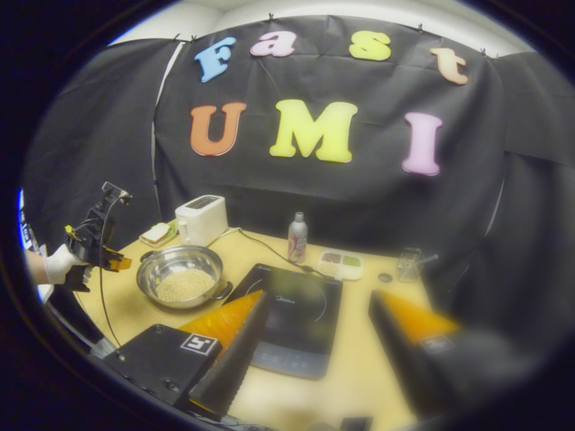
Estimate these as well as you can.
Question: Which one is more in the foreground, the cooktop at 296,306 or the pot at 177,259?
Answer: In the comparison between the cooktop at 296,306 and the pot at 177,259, the closer to the camera is the cooktop.

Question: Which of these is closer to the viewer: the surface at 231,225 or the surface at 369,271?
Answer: Looking at the surface at 231,225 and the surface at 369,271, what sits nearer the lens is the surface at 369,271.

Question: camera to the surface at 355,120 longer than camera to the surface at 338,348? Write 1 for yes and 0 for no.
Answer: 1

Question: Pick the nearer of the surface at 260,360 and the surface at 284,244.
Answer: Of the two, the surface at 260,360 and the surface at 284,244, the one nearest the camera is the surface at 260,360.

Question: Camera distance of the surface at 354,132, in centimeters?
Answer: From the viewpoint of this photo, the surface at 354,132 is 71.7 cm away.

